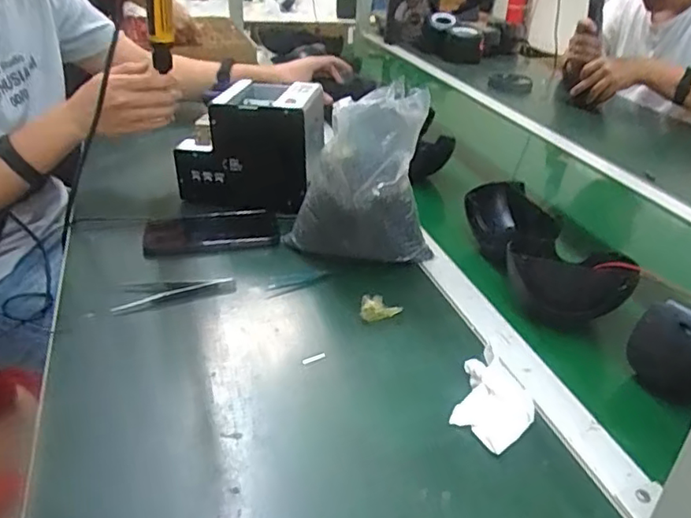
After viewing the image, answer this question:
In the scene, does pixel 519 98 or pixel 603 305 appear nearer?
pixel 603 305

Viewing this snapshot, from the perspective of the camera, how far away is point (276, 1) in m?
2.113

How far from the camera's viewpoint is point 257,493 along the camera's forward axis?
1.373 feet

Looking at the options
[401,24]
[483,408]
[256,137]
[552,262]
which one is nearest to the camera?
[483,408]

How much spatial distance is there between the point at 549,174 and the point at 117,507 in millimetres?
1345

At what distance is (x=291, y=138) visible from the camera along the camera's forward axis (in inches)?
29.61

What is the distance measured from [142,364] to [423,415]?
0.259 m

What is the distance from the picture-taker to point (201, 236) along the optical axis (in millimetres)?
722

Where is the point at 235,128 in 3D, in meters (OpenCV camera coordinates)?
(-0.140, -0.167, 0.759)

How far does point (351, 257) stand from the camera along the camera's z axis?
68.9cm

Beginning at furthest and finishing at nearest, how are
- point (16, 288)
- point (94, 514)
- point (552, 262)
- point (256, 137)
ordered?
point (16, 288) > point (256, 137) > point (552, 262) > point (94, 514)

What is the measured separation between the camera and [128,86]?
81.5 centimetres

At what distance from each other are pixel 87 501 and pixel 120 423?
71 mm

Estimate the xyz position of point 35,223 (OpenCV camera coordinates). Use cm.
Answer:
(-52.1, -5.9, 101.0)

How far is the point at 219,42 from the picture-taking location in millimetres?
1436

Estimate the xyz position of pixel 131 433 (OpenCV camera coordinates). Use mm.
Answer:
(-166, 136, 466)

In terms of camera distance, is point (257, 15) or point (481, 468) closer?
point (481, 468)

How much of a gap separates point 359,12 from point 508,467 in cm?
188.8

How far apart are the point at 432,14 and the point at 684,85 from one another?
31.67 inches

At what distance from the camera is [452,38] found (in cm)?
167.0

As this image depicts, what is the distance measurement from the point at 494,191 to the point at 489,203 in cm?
3.8

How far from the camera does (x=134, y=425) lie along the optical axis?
0.472m

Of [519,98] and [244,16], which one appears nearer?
[519,98]
